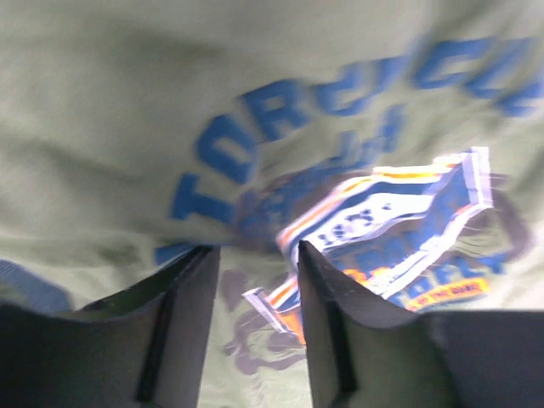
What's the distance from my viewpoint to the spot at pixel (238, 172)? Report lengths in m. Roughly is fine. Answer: 0.13
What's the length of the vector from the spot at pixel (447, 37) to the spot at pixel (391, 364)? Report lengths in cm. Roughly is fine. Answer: 11
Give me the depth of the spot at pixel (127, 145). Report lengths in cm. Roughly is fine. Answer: 11
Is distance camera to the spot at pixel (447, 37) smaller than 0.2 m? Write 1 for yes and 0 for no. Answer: 1
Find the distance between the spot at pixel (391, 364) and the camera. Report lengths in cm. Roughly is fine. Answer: 5
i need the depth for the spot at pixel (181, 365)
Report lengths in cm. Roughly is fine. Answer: 9
